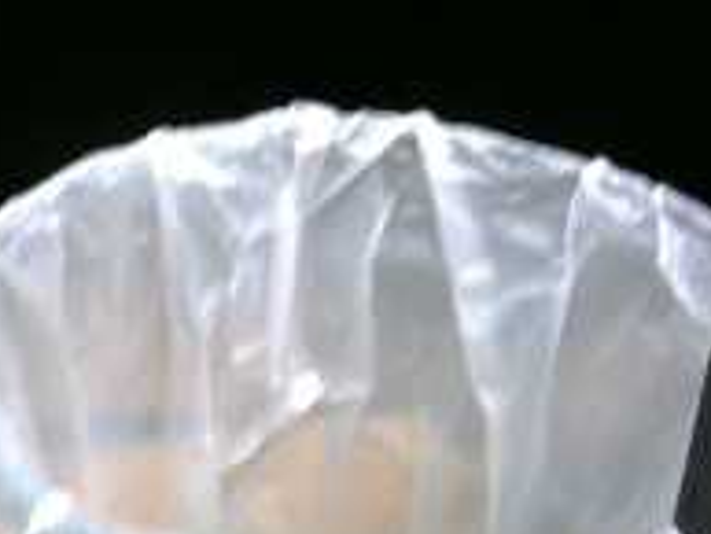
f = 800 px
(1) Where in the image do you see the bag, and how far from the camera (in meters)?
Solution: x=326, y=429, 0.34 m
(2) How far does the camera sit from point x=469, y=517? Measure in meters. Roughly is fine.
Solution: 0.33
